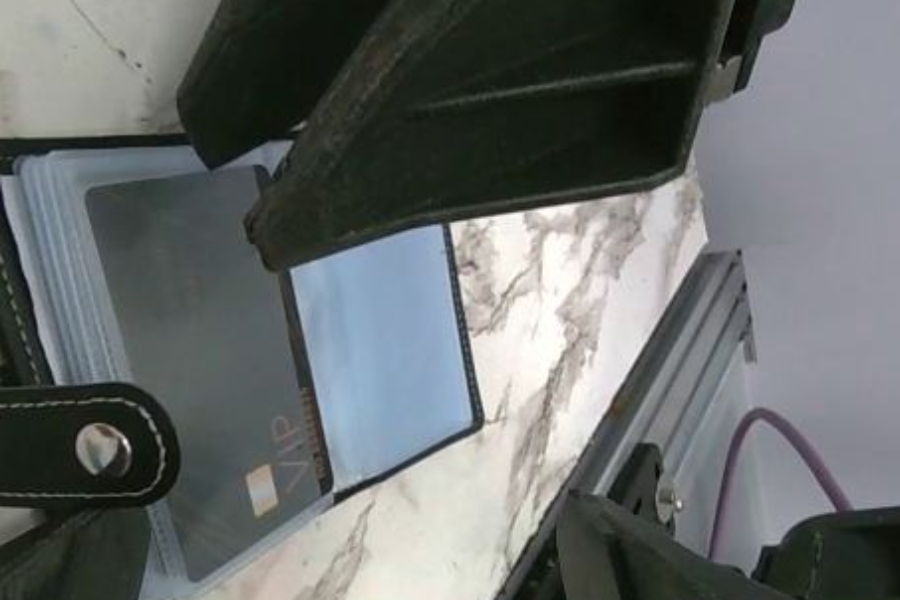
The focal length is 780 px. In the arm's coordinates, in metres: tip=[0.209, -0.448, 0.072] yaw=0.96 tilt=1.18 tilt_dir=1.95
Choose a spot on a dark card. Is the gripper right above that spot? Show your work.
Dark card: at (205, 318)
Going straight down, the gripper lands at: (208, 498)
Gap right in the image ≈ -0.001 m
Gap up in the image ≈ 0.040 m
Image right, in the arm's axes = (cos(yaw), sin(yaw)) = (cos(0.96), sin(0.96)) = (0.574, 0.819)
Image up, in the arm's axes = (-sin(yaw), cos(yaw)) = (-0.819, 0.574)
Move = gap right × image right + gap up × image up = -0.001 × (0.574, 0.819) + 0.040 × (-0.819, 0.574) = (-0.033, 0.022) m
New position = tip + move = (0.209, -0.448) + (-0.033, 0.022) = (0.176, -0.426) m
Length of the move = √((-0.033)² + 0.022²) = 0.040 m
Lined up (within 0.02 m)? 0.040 ≥ 0.02, so no
